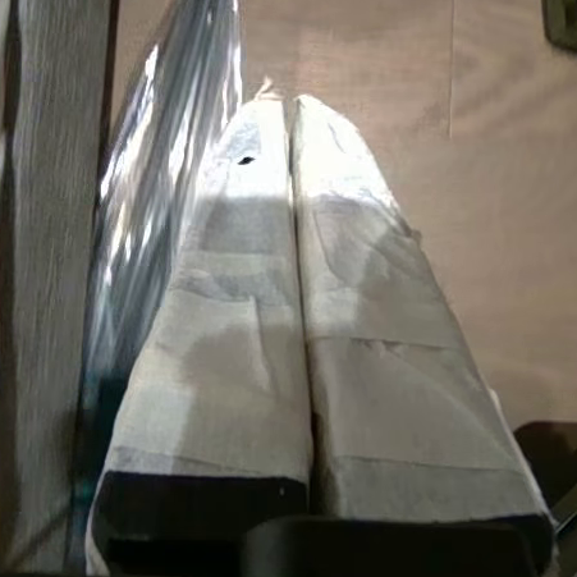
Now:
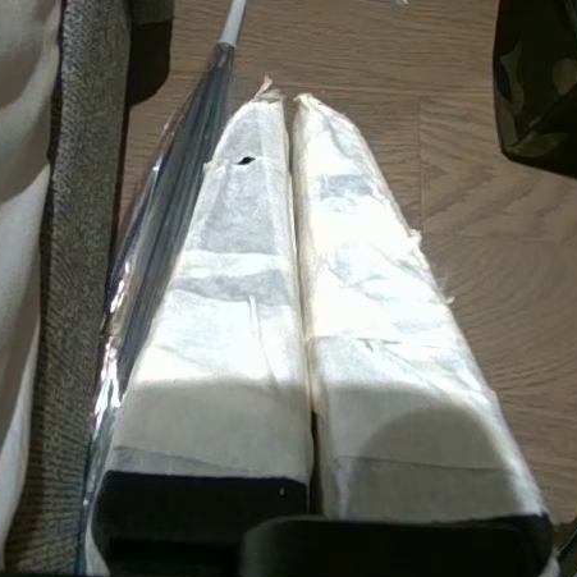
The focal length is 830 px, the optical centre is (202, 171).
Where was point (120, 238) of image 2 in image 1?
[113, 139]
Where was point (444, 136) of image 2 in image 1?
[481, 21]
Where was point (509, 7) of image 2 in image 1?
out of view
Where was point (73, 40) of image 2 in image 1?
out of view
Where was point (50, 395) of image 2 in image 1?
[22, 405]
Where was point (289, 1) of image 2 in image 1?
out of view
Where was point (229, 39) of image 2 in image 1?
out of view
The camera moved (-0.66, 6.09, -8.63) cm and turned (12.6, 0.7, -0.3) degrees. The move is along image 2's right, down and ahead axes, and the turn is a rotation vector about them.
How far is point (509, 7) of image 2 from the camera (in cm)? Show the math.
Match in image 1: out of view, so can't triangulate
Depth: about 77.4 cm
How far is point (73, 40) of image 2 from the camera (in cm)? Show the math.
Match in image 1: out of view, so can't triangulate
Depth: about 44.8 cm
